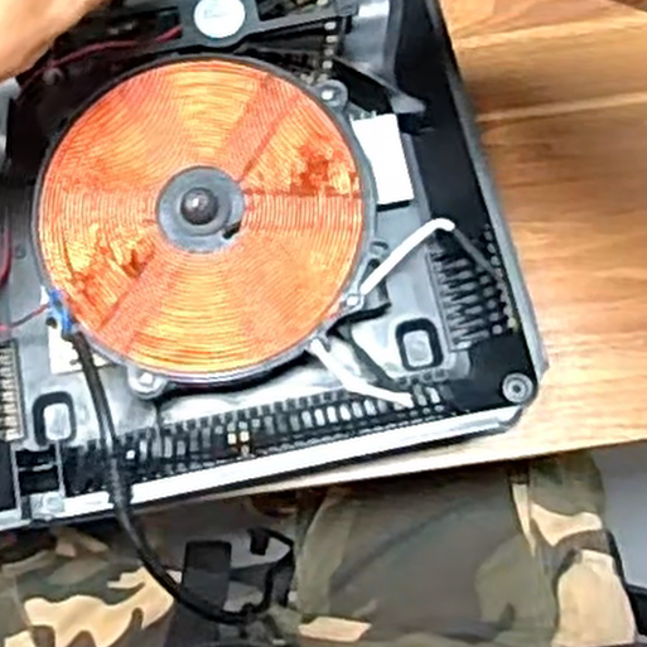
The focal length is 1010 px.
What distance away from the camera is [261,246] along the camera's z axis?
1.531ft

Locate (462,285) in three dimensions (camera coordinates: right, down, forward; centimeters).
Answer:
(6.6, -1.9, 49.0)

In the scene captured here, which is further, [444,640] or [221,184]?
[444,640]

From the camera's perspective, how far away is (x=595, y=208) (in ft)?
1.70

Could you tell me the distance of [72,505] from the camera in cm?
44.0

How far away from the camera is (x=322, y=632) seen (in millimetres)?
672

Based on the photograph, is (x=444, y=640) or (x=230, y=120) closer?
(x=230, y=120)

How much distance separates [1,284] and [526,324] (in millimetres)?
256

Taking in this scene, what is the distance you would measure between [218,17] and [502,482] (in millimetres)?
357

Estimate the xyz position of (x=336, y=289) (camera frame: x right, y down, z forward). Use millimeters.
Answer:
(6, -16, 463)

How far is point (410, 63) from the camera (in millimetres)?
504

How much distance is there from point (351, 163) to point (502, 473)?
28.8cm

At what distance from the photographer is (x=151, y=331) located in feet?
1.50

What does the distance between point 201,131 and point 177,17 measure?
6.9 centimetres

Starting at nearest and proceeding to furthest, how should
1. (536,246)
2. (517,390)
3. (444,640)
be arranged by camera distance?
1. (517,390)
2. (536,246)
3. (444,640)

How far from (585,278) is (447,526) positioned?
0.751 ft

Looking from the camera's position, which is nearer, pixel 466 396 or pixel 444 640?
pixel 466 396

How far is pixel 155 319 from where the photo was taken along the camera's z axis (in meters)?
0.46

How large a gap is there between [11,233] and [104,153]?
72 millimetres

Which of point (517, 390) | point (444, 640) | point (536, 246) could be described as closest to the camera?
point (517, 390)

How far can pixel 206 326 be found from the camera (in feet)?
1.51

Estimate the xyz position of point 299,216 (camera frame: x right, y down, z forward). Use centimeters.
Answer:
(-1.1, -5.0, 46.9)

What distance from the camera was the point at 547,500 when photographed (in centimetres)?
69.1
